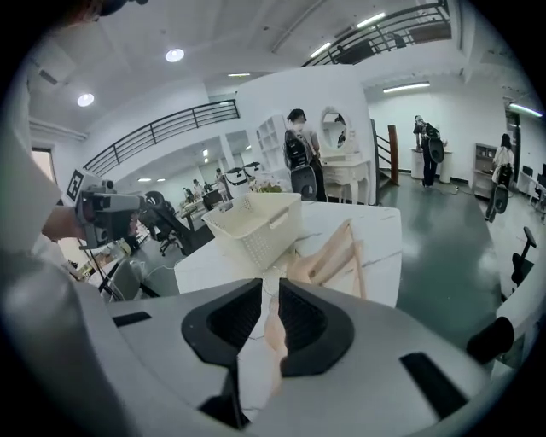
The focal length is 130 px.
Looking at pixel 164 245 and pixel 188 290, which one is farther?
pixel 164 245

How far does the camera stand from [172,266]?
1785mm

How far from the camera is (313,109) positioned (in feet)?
5.50

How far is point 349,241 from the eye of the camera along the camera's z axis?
1.157ft

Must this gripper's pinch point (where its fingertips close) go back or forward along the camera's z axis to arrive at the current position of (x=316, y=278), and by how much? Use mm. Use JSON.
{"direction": "forward", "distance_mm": 177}

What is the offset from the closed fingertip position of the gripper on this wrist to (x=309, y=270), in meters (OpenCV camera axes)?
(0.098, 0.082, 0.196)

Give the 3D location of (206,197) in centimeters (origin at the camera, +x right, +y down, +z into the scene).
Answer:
(-246.9, -71.1, 447.3)

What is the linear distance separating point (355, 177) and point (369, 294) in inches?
59.38

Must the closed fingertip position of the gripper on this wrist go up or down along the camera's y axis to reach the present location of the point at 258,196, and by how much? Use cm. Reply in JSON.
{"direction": "up", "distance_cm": 14.3}

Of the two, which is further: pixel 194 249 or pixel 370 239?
pixel 194 249

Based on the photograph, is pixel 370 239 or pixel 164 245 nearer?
pixel 370 239

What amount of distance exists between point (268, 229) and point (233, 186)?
3612 millimetres

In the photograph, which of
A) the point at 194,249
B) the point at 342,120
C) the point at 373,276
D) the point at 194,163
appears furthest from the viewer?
the point at 194,163

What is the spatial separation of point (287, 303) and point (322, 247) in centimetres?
30.8

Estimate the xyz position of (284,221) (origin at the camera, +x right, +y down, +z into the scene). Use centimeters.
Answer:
(3.2, 1.4, 35.7)

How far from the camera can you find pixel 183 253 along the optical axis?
1274 millimetres

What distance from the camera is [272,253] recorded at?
35.4 cm

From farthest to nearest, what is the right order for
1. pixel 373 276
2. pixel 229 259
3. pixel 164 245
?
pixel 164 245, pixel 229 259, pixel 373 276

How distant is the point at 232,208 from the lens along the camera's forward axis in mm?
609

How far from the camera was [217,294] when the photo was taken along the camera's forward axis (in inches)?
2.85

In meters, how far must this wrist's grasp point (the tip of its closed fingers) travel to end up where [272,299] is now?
0.21

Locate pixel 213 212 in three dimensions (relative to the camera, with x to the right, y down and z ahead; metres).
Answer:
(-0.267, -0.020, 0.549)

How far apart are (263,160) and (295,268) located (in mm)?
3749

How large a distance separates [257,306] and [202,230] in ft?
5.31

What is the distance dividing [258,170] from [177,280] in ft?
12.98

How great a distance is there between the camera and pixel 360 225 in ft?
1.29

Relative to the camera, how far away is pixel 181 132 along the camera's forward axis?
3.19m
